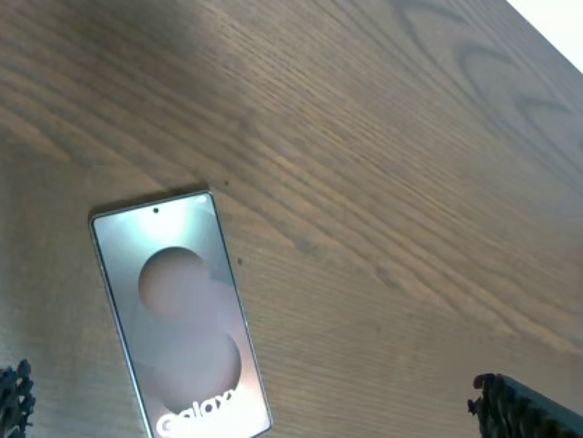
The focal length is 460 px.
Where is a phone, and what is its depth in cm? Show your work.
Pixel: (181, 321)
Endpoints: (123, 351), (246, 318)
Size in the image = √((246 - 123)² + (351 - 318)²) = 127 px
Actual size ≈ 7.8 cm
Distance = focal length · actual size / size in the image = 460 · 7.8 / 127 = 28.3 cm
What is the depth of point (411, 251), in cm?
39.3
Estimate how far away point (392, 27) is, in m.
0.401
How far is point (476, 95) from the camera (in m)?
0.456
